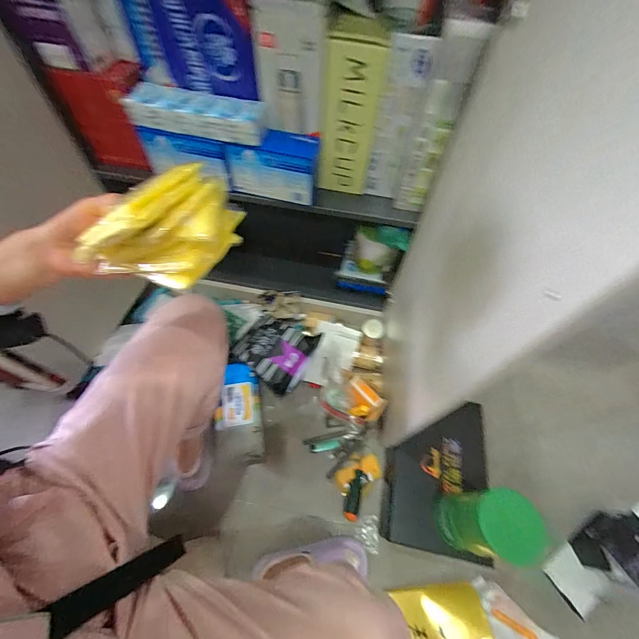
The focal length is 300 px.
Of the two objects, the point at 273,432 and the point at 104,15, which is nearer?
the point at 104,15

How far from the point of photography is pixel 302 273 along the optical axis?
98.6 centimetres

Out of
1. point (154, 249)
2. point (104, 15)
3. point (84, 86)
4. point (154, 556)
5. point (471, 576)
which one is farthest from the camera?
point (471, 576)

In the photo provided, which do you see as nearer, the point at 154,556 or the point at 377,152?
the point at 154,556

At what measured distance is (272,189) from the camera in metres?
0.653

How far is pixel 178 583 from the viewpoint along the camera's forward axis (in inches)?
15.75

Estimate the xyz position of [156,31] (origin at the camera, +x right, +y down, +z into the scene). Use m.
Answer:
(-0.275, -0.488, 0.509)

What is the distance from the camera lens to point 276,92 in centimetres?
54.8

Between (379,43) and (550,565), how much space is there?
1119 mm

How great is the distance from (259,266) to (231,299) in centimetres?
14.8

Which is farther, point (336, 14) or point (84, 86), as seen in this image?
point (84, 86)

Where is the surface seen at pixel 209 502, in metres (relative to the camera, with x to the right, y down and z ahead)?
(-0.268, 0.447, 0.732)

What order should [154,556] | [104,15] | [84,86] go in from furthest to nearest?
[84,86] > [104,15] > [154,556]

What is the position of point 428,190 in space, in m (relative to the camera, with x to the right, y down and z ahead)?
(0.226, -0.268, 0.624)

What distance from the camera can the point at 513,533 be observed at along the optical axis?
0.459 metres

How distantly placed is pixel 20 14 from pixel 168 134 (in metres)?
0.231

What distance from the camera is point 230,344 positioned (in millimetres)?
860

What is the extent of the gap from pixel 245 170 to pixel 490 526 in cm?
77.6

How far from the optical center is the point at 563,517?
0.760 meters

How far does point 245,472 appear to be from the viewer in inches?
30.68

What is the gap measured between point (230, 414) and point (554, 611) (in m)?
0.846

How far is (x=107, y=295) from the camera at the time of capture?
2.468 feet

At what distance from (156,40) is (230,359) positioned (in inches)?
27.07
